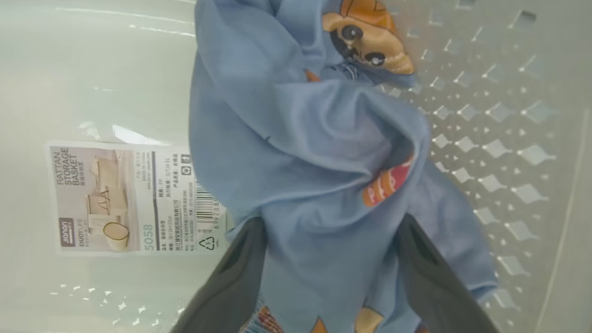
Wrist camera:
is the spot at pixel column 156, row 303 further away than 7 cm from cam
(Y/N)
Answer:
Y
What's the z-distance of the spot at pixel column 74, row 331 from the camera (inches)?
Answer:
around 7.1 in
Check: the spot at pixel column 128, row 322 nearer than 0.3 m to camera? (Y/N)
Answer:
Y
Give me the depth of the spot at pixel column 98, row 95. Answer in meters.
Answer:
around 0.157 m
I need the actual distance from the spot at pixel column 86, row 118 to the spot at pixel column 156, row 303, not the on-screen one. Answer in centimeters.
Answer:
around 10.4 cm
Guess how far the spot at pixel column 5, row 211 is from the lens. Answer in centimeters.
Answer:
around 16.4 cm
